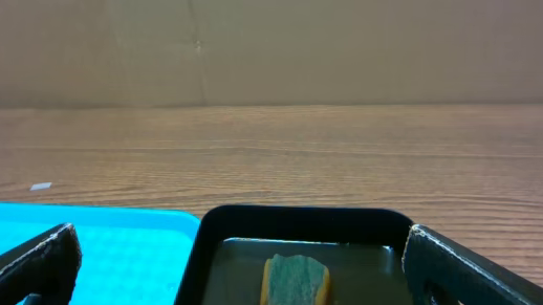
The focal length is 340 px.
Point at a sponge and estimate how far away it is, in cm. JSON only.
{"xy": [296, 280], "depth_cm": 25.9}
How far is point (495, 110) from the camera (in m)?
0.55
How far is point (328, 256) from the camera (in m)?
0.31
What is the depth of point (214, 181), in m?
0.44
